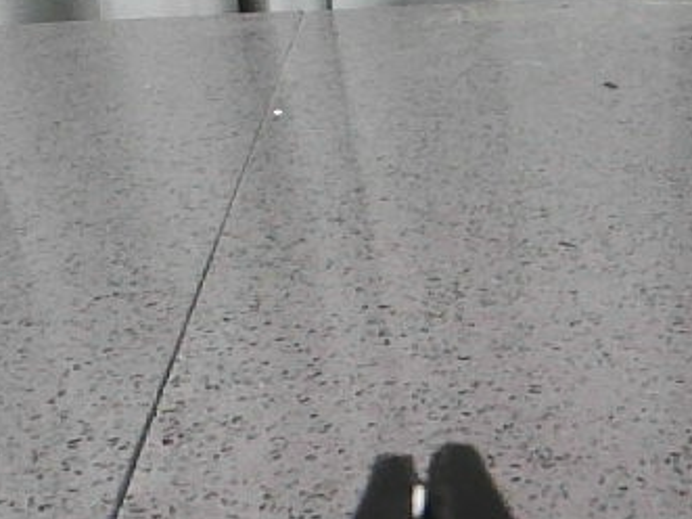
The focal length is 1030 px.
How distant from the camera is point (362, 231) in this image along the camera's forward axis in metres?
0.368

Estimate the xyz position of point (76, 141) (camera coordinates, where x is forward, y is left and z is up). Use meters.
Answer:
(0.477, 0.122, 0.054)

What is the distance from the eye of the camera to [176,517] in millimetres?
242

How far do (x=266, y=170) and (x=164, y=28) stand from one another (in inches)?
10.25

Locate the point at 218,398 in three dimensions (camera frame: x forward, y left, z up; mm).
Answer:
(282, 34, -38)

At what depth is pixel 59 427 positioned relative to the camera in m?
0.278

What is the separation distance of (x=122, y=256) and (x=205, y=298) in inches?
1.92

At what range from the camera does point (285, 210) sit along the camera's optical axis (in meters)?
0.390

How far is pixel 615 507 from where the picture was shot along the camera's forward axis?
23.0cm

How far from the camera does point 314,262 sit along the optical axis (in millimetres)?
350

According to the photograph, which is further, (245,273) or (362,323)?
(245,273)

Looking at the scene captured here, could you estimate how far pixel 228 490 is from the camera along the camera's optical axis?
24.8cm

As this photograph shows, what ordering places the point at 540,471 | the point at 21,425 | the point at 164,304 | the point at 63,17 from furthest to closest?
the point at 63,17, the point at 164,304, the point at 21,425, the point at 540,471

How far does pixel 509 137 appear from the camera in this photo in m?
0.442

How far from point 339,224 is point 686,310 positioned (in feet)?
0.428

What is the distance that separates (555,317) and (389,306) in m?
0.051

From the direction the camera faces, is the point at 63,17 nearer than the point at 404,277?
No

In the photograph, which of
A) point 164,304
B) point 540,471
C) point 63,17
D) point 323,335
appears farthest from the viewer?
point 63,17

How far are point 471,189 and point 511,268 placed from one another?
0.067m

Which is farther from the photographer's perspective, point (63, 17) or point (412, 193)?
point (63, 17)

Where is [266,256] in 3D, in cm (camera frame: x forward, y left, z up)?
(35.7, 2.7, 0.1)

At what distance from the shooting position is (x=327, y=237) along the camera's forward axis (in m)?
0.367

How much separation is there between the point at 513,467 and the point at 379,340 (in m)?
0.069
